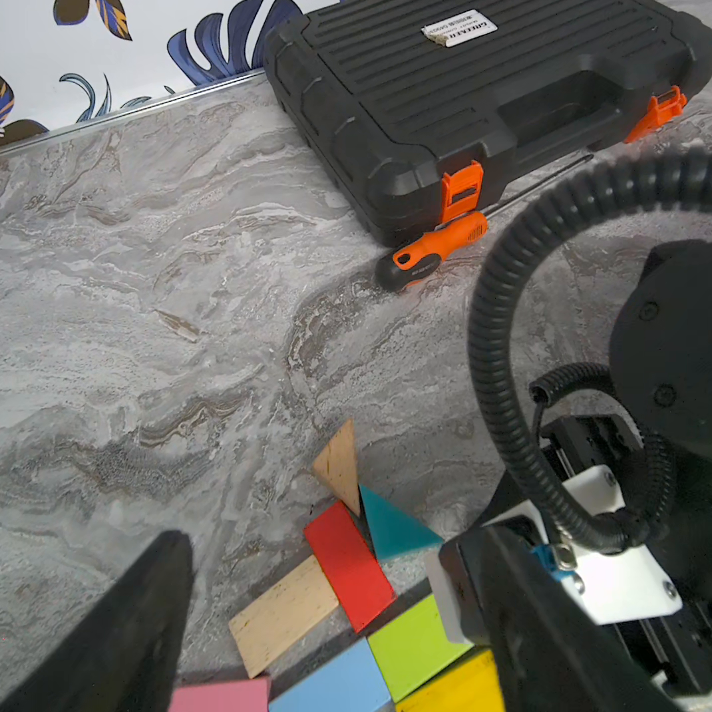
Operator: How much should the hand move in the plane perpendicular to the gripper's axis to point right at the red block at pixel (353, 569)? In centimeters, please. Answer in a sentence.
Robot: I'd say 1.0 cm to the right and 16.6 cm down.
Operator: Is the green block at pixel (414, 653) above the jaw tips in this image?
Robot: No.
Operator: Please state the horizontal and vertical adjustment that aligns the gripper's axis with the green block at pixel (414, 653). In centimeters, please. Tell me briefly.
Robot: Roughly 4.3 cm to the right and 18.4 cm down.
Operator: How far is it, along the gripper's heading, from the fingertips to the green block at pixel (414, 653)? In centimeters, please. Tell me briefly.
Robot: 7.5 cm forward.
